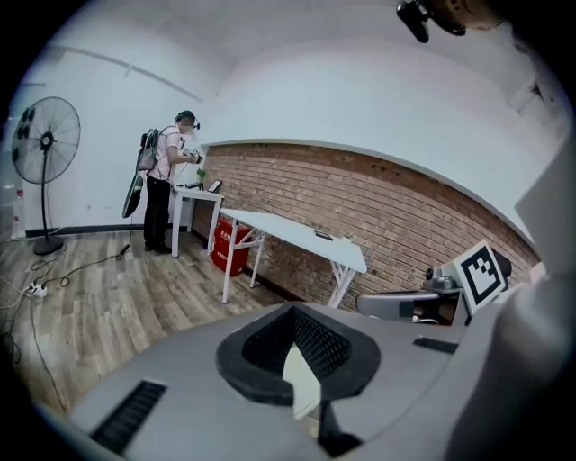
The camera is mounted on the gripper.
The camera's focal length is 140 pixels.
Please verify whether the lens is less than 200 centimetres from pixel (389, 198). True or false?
True.

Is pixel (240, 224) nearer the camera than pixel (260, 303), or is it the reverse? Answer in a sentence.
I'd say pixel (260, 303).

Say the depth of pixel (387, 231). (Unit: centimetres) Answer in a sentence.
Its depth is about 86.5 centimetres.

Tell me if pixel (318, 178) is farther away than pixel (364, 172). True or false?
True.

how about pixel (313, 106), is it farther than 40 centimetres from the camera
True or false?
True.

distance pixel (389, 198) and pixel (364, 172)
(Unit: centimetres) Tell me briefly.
26.8 centimetres

